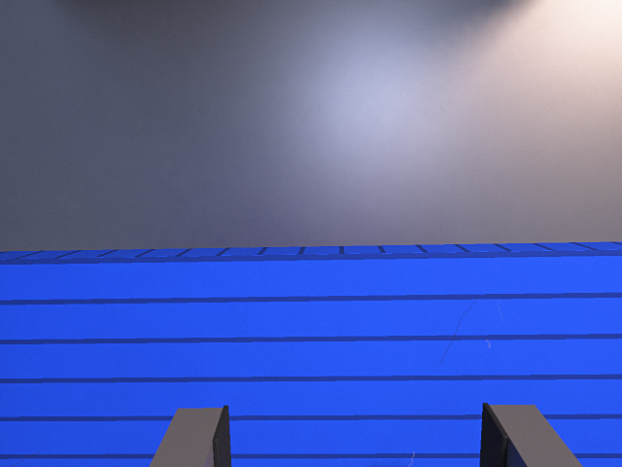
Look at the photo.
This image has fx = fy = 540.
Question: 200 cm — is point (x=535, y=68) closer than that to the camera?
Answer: Yes.

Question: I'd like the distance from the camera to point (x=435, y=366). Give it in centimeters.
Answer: Approximately 25.6 cm.

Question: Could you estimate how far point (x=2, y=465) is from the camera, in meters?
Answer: The camera is 0.271 m from point (x=2, y=465).

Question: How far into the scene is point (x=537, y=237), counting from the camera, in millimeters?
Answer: I'd say 869 mm.

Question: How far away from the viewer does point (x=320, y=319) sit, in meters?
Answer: Close to 0.256 m.

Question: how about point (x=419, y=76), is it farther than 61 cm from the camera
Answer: Yes.

